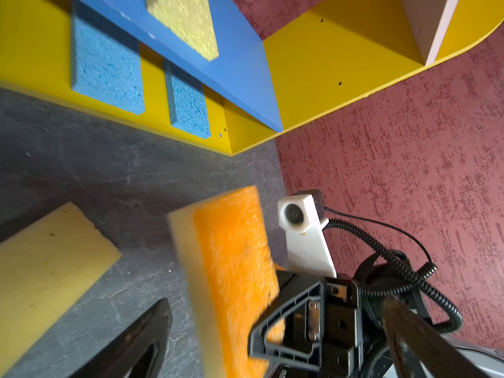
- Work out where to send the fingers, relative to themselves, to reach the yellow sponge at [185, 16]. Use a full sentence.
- Your fingertips get to the yellow sponge at [185, 16] if you move the hand 86 mm to the left, 135 mm up and 197 mm forward.
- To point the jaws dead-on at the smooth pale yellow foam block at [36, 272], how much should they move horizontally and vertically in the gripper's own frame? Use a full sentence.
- To line the gripper up with the smooth pale yellow foam block at [36, 272] in its own frame, it should move 199 mm to the left and 51 mm down.
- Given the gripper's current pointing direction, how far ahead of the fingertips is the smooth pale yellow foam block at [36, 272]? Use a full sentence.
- The along-axis distance from the fingertips to the smooth pale yellow foam block at [36, 272] works out to 70 mm.
